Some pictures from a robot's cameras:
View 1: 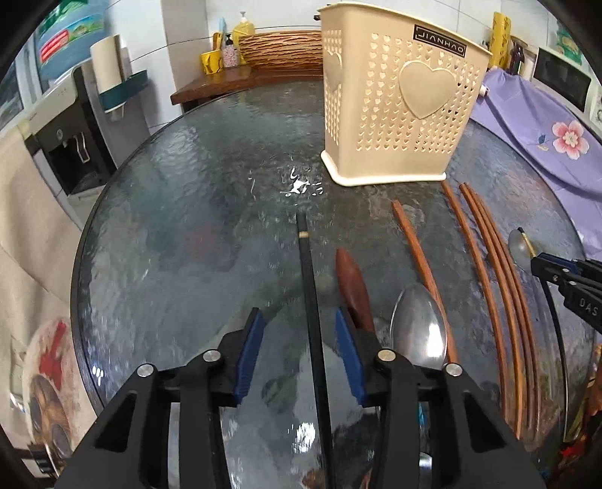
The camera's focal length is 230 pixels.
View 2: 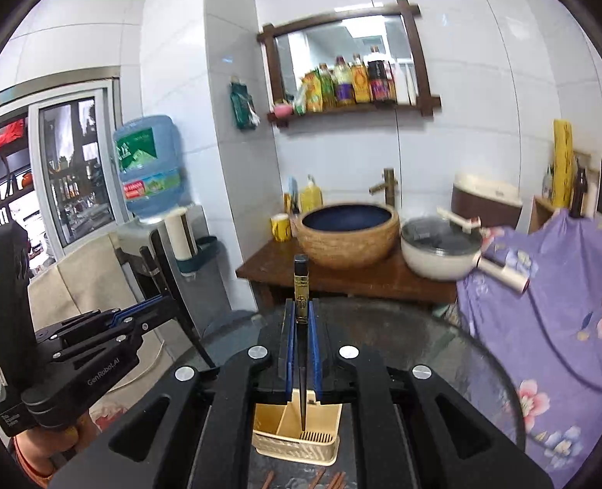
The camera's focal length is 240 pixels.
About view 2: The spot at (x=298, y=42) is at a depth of 831 millimeters.
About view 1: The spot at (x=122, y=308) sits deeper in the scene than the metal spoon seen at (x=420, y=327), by 27 millimeters.
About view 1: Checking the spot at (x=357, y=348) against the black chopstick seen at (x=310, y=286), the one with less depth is the spot at (x=357, y=348).
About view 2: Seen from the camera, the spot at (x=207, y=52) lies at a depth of 617 millimeters.
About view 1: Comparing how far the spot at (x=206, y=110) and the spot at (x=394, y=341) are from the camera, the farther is the spot at (x=206, y=110).
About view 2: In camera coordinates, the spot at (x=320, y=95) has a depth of 843 millimeters.
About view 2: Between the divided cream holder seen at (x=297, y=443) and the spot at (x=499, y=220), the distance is 875 millimeters.
